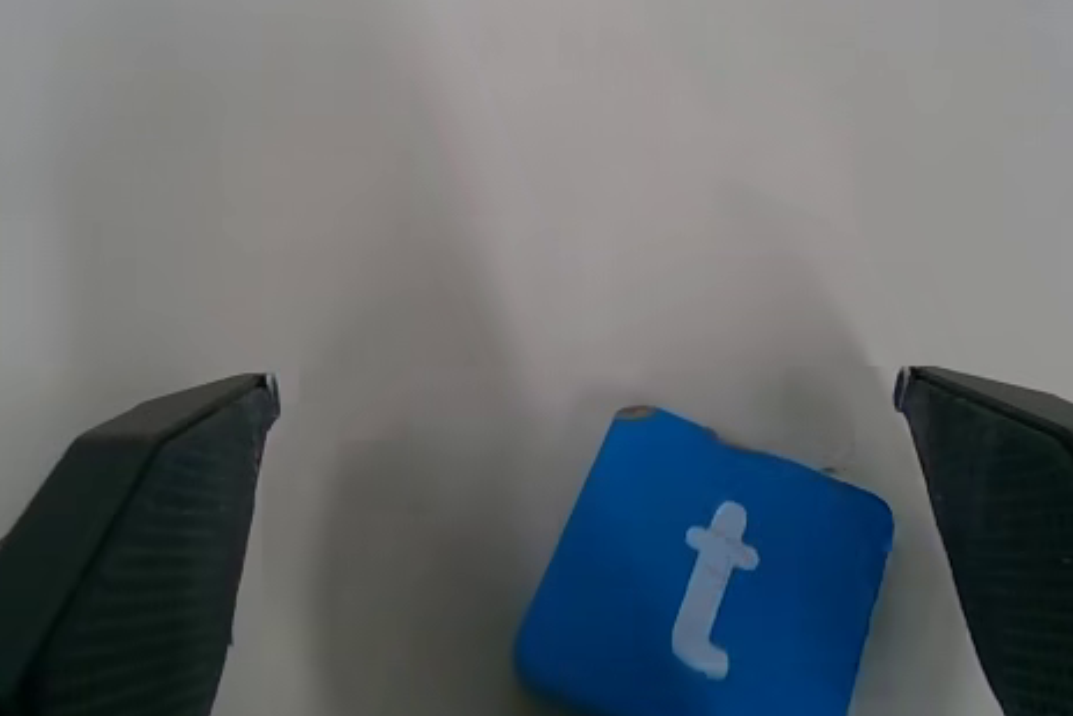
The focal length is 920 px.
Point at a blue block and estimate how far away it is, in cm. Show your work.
Position in the image: (705, 636)
Edge pixels: (563, 532), (858, 662)
Apparent size = sqrt((858 - 563)**2 + (662 - 532)**2) = 322 px
Actual size ~ 3.2 cm
Depth = focal length * actual size / apparent size = 920 * 3.2 / 322 = 9.1 cm
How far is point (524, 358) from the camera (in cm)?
11.8
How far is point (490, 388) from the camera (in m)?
0.115
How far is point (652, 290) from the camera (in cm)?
12.3
